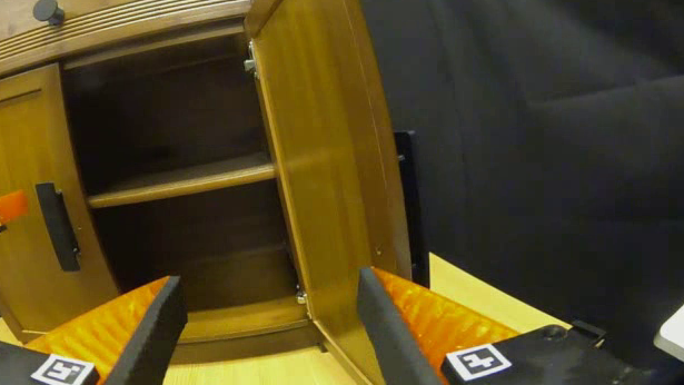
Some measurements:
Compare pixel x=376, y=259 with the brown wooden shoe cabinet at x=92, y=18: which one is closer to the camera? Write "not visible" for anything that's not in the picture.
Pixel x=376, y=259
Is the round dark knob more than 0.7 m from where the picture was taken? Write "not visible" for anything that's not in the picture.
No
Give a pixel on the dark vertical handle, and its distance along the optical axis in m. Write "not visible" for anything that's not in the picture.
x=58, y=226, 0.37 m
